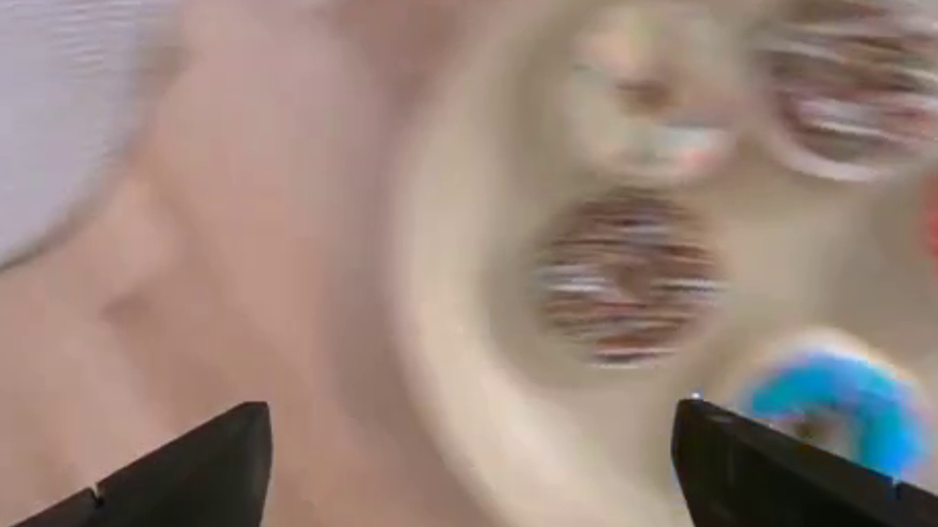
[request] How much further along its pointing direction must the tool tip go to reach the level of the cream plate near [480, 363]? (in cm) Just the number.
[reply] 8.9
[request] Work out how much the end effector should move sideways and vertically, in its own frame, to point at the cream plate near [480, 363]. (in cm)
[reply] 0.7 right and 2.9 down
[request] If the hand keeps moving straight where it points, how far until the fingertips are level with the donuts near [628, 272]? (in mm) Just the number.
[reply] 81
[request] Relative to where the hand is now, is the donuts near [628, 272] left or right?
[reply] right
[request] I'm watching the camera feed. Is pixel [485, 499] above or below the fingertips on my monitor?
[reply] below
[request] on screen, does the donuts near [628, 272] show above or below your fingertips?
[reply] above
